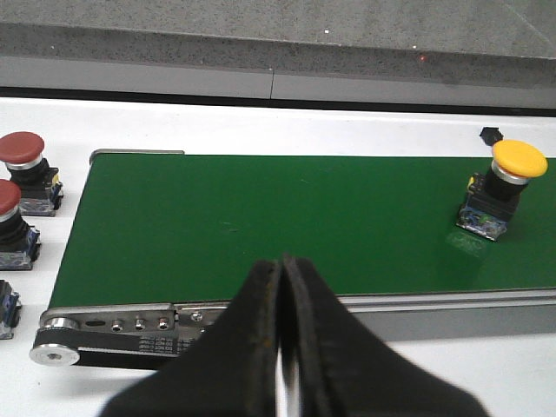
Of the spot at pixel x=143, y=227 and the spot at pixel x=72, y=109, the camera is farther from the spot at pixel x=72, y=109.
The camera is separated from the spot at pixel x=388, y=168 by sixteen inches.
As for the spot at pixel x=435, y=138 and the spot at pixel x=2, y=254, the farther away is the spot at pixel x=435, y=138.
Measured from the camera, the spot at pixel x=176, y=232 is thirteen inches away.
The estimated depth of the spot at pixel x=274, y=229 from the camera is thirteen inches.
